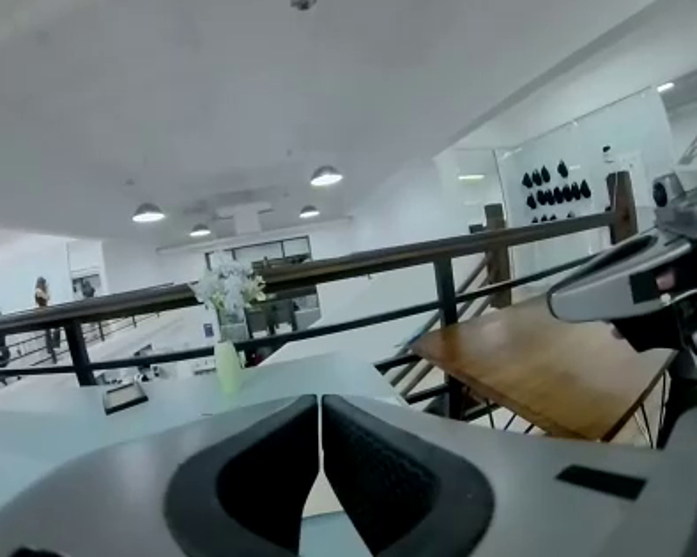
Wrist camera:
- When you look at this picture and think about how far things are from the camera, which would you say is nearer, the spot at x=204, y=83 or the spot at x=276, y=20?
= spot at x=276, y=20
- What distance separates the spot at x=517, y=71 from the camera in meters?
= 1.76
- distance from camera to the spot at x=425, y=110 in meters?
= 3.03
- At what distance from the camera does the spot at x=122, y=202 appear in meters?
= 3.46
